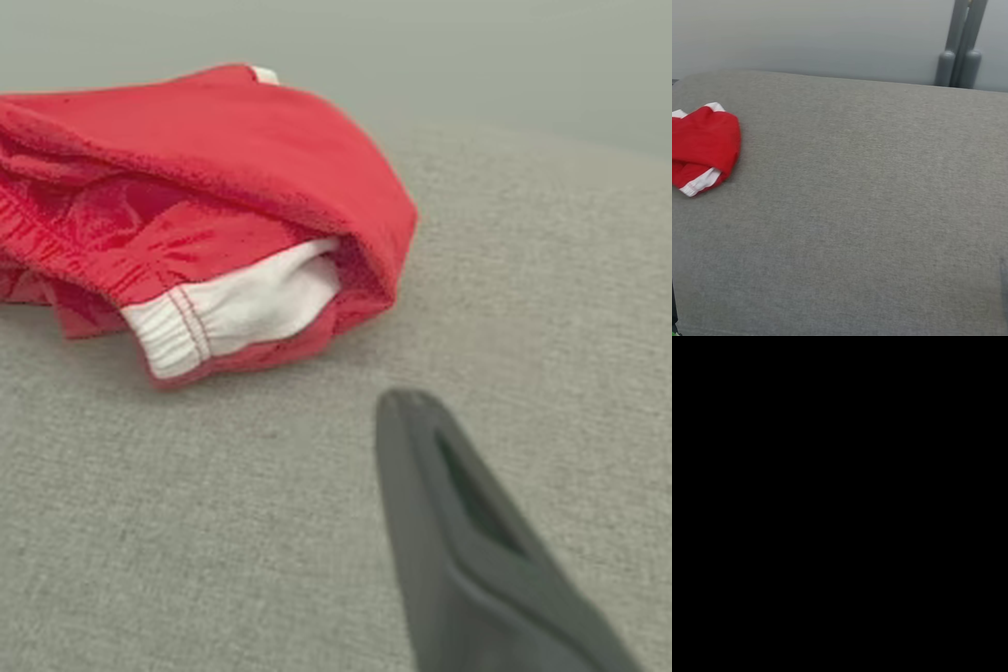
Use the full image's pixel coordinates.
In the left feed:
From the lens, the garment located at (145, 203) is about 301 millimetres away.
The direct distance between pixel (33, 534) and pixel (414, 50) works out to 627 millimetres.
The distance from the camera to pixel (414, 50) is 794 millimetres.
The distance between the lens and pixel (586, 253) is 397 millimetres.
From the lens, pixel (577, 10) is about 769 millimetres away.
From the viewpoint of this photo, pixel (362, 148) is 329 millimetres away.
